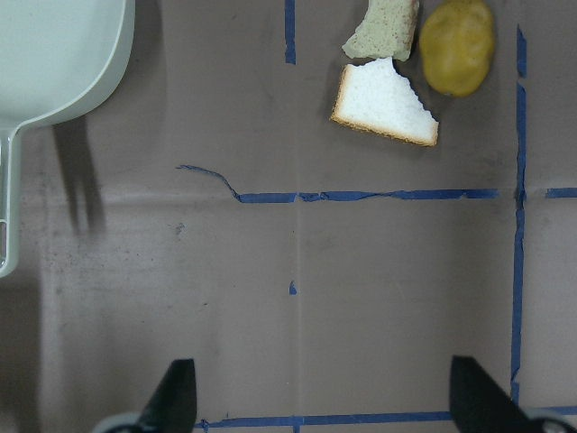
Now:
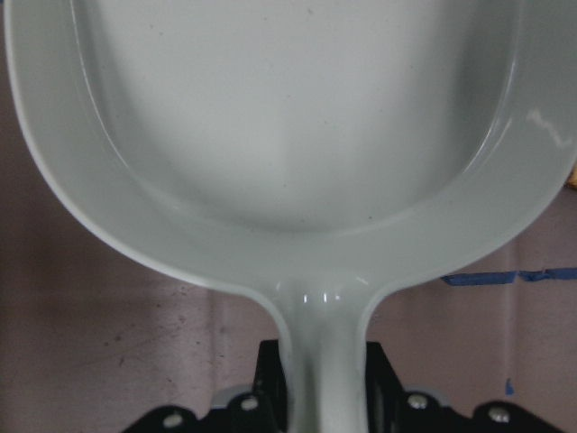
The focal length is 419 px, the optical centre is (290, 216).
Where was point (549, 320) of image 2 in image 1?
[325, 234]
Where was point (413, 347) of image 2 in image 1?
[210, 253]
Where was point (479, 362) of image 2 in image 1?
[266, 267]
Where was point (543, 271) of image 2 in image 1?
[319, 193]
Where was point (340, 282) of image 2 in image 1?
out of view
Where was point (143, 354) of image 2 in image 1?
out of view
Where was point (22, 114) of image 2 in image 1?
out of view
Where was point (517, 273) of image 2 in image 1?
[297, 194]
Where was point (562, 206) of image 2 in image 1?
[334, 139]
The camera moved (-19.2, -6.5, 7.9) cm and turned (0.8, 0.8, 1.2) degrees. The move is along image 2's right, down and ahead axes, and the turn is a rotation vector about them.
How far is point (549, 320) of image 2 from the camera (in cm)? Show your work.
Same point in image 1: (325, 234)
Lens distortion: small
Without the rotation = (325, 234) rotated by (-0.8, -0.8, -1.2) degrees = (320, 239)
Parallax in x = 320 - 549 = -229 px
Pixels from centre = 320 - 290 = 30 px
Depth = (focal length * move right - pixels from centre * move ahead) / parallax = (419 * (-19.2) - 30 * 7.9) / (-229) = (-8044.8 - 237) / (-229) = -8281.8 / (-229) = 36.2 cm
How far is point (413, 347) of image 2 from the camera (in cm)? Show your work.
Same point in image 1: (210, 253)
Lens distortion: small
Without the rotation = (210, 253) rotated by (-0.8, -0.8, -1.2) degrees = (205, 261)
Parallax in x = 205 - 413 = -208 px
Pixels from centre = 205 - 290 = -85 px
Depth = (focal length * move right - pixels from centre * move ahead) / parallax = (419 * (-19.2) - (-85) * 7.9) / (-208) = (-8044.8 - (-671.5)) / (-208) = -7373.3 / (-208) = 35.4 cm
